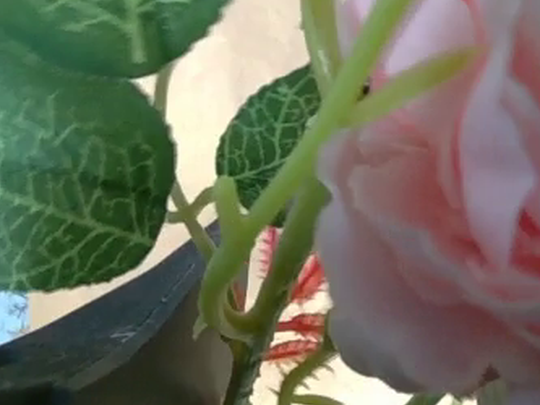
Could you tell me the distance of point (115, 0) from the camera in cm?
7.8

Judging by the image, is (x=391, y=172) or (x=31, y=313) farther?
(x=31, y=313)

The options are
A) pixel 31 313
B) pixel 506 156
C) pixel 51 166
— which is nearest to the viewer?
pixel 506 156

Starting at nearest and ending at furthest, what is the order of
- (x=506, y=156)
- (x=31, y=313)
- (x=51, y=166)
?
1. (x=506, y=156)
2. (x=51, y=166)
3. (x=31, y=313)

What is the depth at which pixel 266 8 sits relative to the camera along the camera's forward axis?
0.442m

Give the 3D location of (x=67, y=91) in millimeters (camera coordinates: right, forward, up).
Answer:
(-23, 84, 13)

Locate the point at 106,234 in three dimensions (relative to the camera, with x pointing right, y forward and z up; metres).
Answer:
(-0.020, 0.090, -0.004)

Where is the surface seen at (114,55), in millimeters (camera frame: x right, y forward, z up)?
(-17, 80, 17)

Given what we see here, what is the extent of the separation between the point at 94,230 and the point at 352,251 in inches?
1.30

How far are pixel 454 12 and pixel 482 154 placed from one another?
0.015 meters

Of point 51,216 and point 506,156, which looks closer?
point 506,156

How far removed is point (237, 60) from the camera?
449 mm

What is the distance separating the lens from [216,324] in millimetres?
101

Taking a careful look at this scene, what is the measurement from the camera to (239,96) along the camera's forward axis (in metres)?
0.447

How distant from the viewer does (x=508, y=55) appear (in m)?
0.062

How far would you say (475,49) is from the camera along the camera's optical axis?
66 millimetres

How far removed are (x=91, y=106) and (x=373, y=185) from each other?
0.035 metres

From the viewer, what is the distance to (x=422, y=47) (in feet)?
0.233

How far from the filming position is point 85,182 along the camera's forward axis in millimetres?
87

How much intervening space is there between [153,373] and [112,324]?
0.017m
